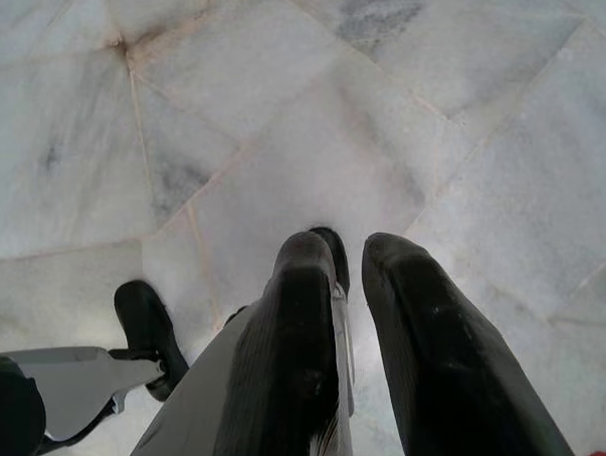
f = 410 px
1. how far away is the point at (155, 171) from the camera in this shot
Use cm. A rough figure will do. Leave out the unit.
66
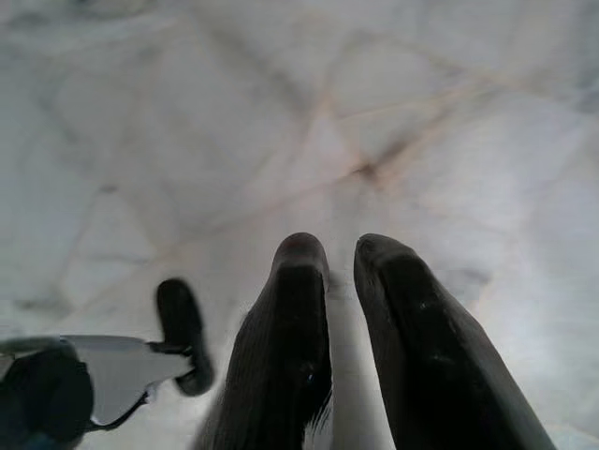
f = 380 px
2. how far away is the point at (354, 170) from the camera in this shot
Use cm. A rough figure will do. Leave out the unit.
65
